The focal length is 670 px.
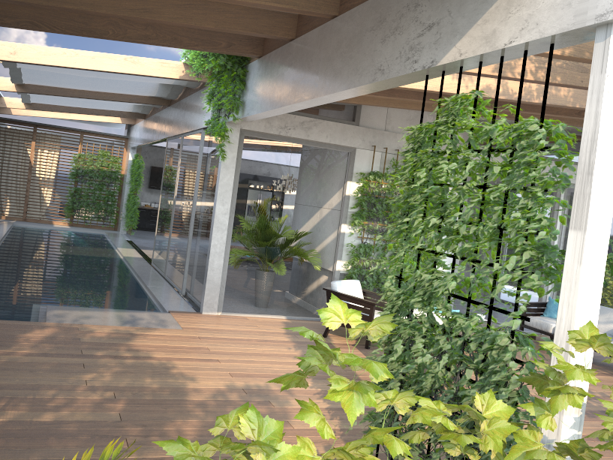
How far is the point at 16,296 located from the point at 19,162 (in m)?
12.9

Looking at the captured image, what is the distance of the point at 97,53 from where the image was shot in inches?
385

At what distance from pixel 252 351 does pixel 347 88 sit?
11.3 ft

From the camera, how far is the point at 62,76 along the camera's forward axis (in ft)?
39.6

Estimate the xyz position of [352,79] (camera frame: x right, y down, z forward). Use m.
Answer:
(0.37, -1.22, 5.35)

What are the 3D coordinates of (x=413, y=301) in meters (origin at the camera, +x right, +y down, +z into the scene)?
(0.65, 0.43, 4.03)

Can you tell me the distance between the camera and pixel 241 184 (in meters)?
9.46

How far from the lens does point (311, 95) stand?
6175mm

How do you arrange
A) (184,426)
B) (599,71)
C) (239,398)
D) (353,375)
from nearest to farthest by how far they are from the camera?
(599,71) < (184,426) < (239,398) < (353,375)

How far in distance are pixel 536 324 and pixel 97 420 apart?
7.58 m

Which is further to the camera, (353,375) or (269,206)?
(269,206)

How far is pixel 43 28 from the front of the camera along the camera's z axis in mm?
7097

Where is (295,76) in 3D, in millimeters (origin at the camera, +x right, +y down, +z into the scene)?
(-106, -1547, 6658)

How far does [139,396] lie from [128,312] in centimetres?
351

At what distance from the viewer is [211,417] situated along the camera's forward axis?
17.1 feet

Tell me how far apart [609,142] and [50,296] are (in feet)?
27.9

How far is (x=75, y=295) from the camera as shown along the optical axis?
1000 cm

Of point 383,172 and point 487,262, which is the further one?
point 383,172

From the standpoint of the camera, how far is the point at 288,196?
9718 millimetres

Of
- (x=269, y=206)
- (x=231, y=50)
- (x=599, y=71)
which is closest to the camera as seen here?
(x=599, y=71)

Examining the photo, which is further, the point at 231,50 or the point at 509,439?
the point at 231,50

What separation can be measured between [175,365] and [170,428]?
1719 mm

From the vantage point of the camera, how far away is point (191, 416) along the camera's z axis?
16.9 feet
